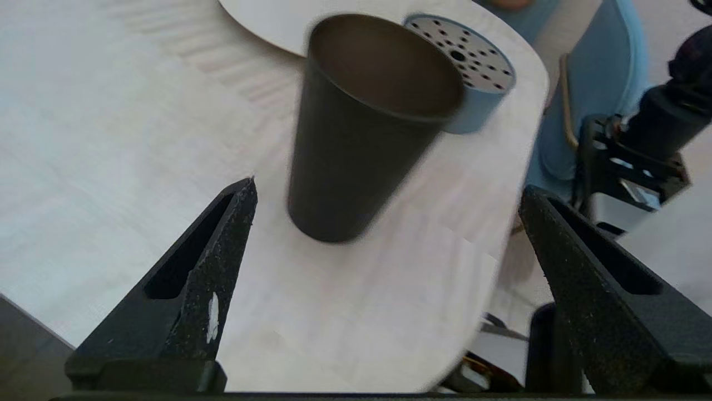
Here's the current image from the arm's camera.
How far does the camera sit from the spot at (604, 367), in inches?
3.1 in
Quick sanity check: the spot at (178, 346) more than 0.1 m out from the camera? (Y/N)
N
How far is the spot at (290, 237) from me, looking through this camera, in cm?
23.3 cm
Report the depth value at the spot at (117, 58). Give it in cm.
28.8 cm
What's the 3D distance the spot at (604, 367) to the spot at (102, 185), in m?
0.255 m
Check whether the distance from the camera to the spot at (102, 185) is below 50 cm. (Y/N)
Y
